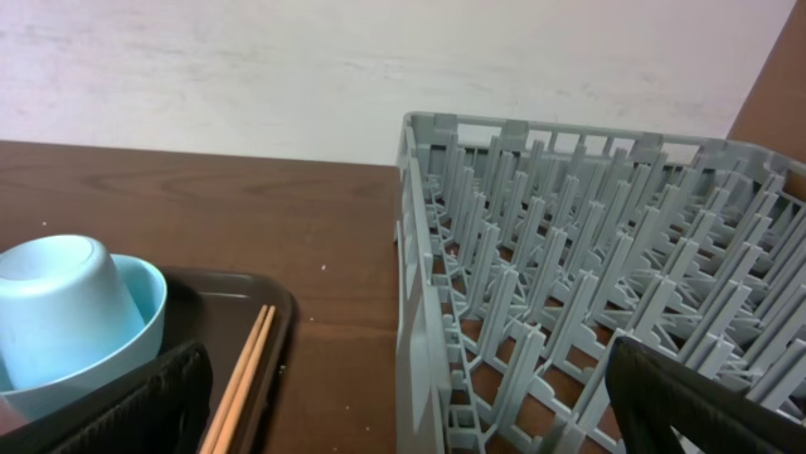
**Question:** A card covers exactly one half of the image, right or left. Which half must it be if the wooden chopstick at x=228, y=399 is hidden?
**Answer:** left

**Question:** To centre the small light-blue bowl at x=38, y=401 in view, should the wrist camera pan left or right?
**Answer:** left

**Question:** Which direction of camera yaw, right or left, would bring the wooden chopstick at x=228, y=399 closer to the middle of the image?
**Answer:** left

